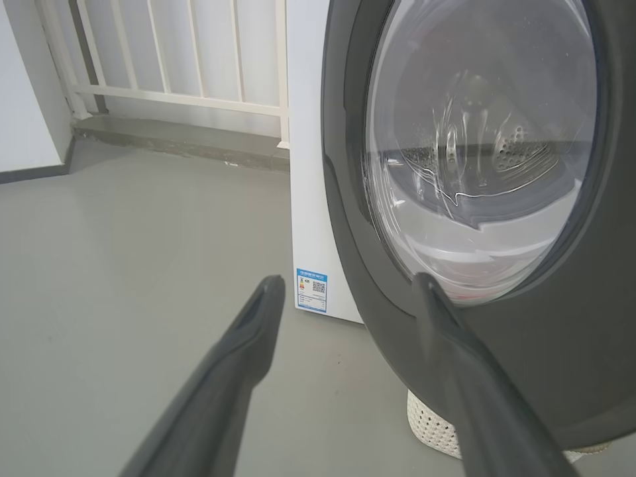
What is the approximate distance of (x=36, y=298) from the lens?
742 mm

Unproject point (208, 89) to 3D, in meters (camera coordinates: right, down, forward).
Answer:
(-0.440, -0.604, 1.345)

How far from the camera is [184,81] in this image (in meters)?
1.360

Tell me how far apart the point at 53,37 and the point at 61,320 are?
1.244 meters

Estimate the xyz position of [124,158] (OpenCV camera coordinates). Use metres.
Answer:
(-0.811, -0.336, 1.431)

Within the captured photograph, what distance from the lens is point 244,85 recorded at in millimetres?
1290

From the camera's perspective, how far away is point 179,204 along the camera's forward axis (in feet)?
3.613

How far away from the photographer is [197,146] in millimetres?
1378

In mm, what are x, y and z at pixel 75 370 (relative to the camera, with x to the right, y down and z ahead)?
(-421, 231, 598)

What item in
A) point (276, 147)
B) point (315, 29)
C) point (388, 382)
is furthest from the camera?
point (276, 147)

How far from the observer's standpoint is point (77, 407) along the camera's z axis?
0.542 meters

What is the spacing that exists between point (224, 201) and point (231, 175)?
20.1cm

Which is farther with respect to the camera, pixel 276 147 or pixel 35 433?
pixel 276 147

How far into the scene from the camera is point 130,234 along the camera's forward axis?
0.950 meters

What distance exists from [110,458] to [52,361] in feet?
0.805

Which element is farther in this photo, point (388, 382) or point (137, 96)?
point (137, 96)

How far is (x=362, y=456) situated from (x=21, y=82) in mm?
1478

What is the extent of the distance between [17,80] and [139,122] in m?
0.484

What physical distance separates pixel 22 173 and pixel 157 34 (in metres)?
0.705

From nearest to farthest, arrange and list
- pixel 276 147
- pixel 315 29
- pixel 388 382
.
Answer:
pixel 315 29 < pixel 388 382 < pixel 276 147

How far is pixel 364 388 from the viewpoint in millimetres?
564

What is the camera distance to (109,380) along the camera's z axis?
0.583 meters
